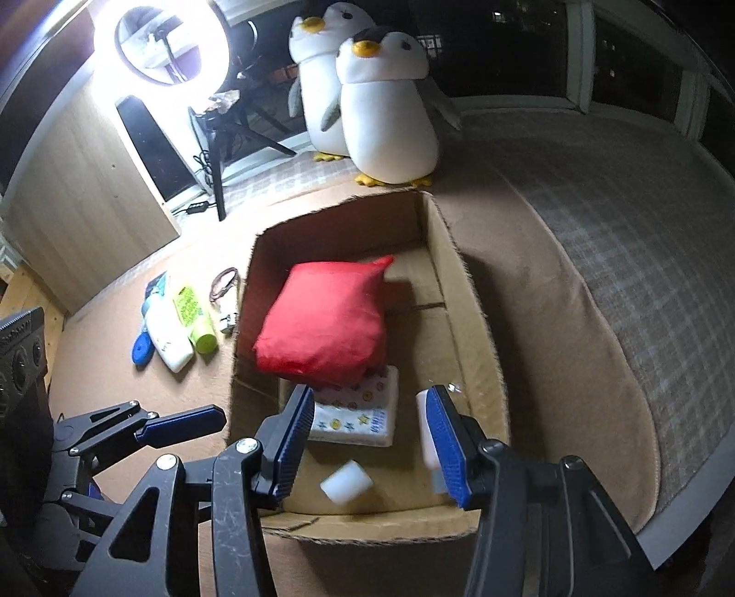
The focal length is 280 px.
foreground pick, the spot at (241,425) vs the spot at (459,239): the spot at (241,425)
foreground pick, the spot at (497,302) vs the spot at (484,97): the spot at (497,302)
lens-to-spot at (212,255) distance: 37.3 cm
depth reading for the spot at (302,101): 35.4 cm
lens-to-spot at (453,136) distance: 39.6 cm
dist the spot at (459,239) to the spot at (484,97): 45.9 cm
